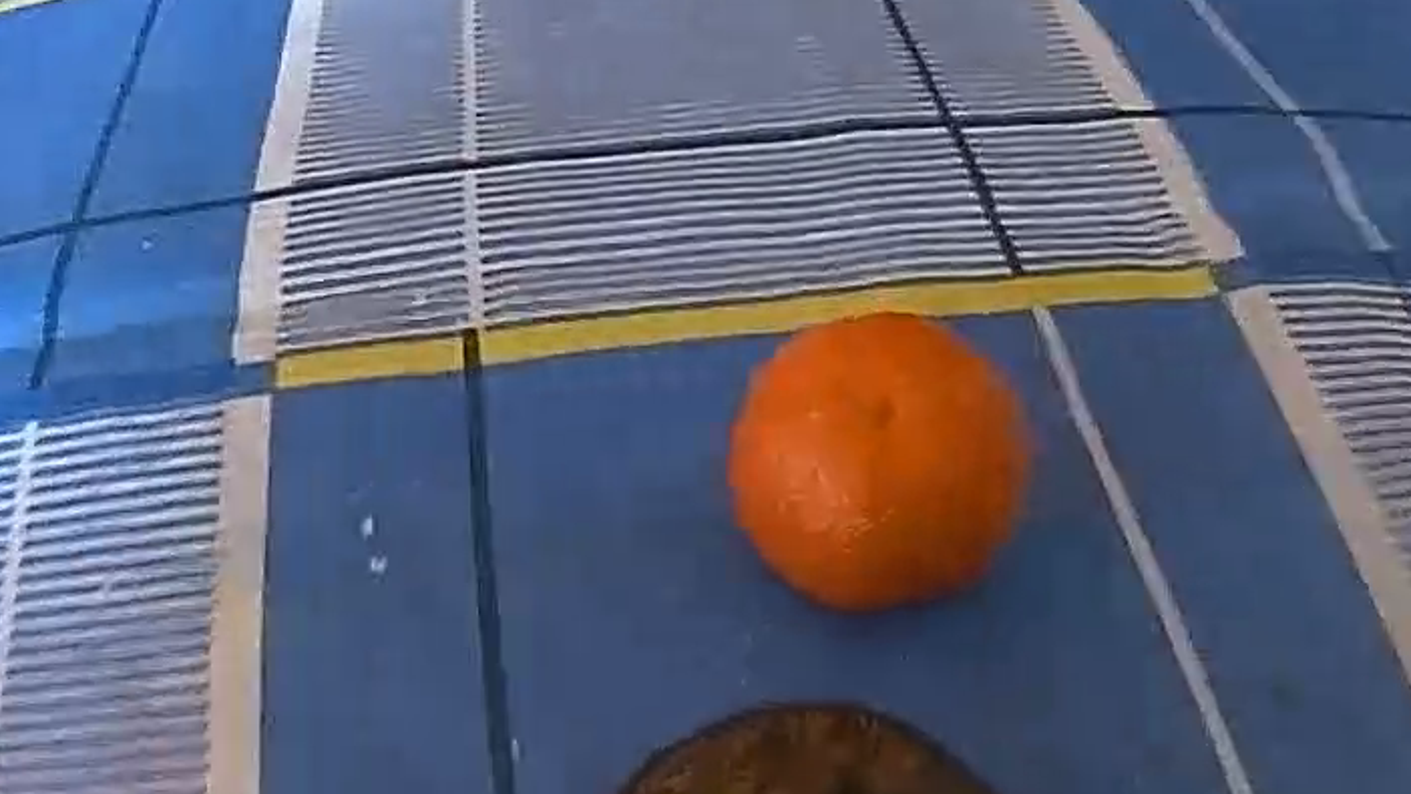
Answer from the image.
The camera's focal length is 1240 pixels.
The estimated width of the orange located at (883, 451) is 0.04 metres.
